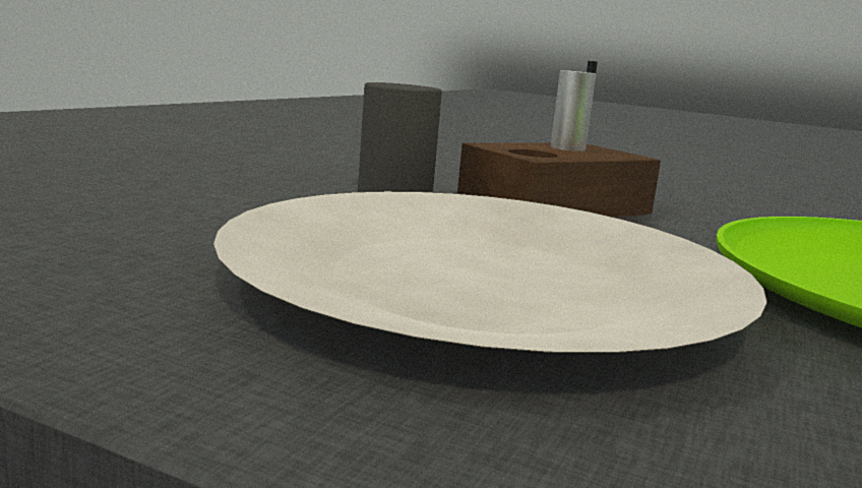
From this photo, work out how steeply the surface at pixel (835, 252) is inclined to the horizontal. 6°
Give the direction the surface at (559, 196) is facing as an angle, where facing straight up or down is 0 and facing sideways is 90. 90°
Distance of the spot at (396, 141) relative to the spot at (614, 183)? 14.2 centimetres
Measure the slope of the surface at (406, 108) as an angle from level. 90°
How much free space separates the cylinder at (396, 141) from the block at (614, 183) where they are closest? 1.9 centimetres
